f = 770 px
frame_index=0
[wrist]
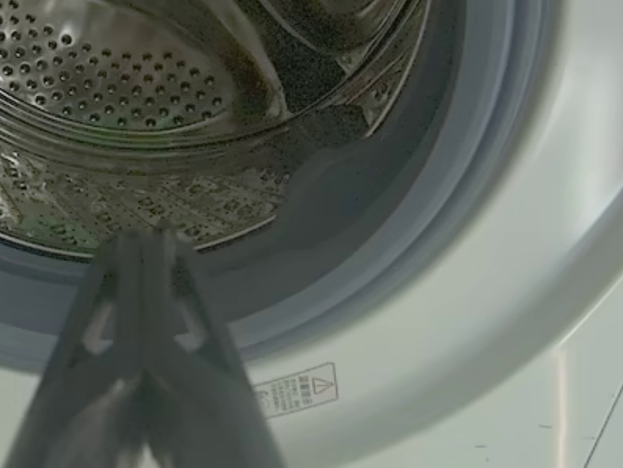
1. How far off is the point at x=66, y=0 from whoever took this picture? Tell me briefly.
I'd estimate 26.6 inches.
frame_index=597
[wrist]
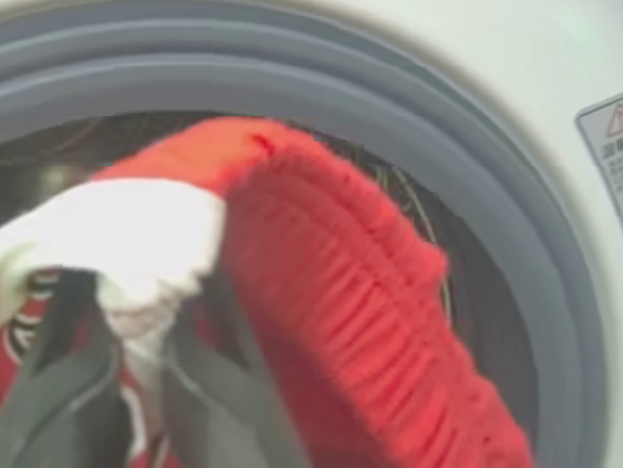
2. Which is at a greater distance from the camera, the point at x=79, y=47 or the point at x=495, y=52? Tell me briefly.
It would be the point at x=495, y=52.
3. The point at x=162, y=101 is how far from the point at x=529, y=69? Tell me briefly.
That's roughly 4.6 inches.
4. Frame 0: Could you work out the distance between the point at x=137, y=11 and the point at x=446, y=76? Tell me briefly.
roughly 17.5 inches
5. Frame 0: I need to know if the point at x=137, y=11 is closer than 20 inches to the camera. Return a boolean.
False
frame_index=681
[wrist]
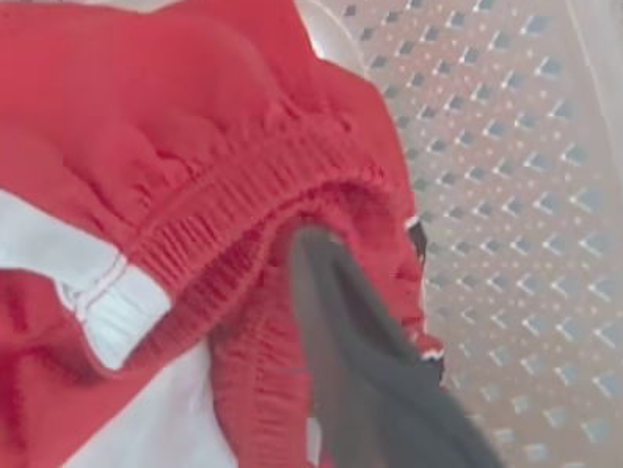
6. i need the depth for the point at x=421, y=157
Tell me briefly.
About 12.6 inches.
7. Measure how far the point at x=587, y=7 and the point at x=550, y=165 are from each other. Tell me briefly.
Estimated: 2.1 inches.
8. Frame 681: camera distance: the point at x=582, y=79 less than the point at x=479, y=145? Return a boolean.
True
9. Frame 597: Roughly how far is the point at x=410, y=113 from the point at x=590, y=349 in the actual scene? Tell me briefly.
Around 4.7 inches, point to point.
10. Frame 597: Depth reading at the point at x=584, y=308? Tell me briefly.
Maybe 11.8 inches.
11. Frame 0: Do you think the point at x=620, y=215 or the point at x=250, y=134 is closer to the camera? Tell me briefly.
Going with the point at x=620, y=215.
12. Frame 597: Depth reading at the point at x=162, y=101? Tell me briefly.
The camera is 8.7 inches from the point at x=162, y=101.
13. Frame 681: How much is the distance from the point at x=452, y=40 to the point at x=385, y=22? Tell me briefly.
Looks like 1.3 inches.
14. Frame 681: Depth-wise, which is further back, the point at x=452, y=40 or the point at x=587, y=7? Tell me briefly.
It would be the point at x=452, y=40.
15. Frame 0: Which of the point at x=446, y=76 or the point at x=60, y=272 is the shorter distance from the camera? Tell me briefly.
The point at x=446, y=76 is closest.
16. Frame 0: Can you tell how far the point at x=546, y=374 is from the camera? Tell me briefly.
I'd estimate 15.7 inches.
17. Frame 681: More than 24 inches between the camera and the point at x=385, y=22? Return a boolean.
False
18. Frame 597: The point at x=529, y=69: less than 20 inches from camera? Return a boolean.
True
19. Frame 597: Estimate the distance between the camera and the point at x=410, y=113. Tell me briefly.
The point at x=410, y=113 sits about 9.7 inches away.
